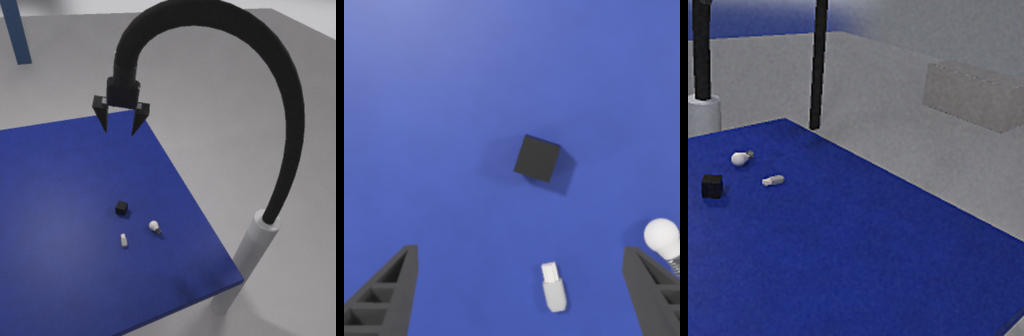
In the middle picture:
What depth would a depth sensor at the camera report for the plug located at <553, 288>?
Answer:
0.477 metres.
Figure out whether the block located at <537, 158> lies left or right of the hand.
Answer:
Right.
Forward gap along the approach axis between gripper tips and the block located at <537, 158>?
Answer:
0.281 metres.
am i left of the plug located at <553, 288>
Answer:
Yes.
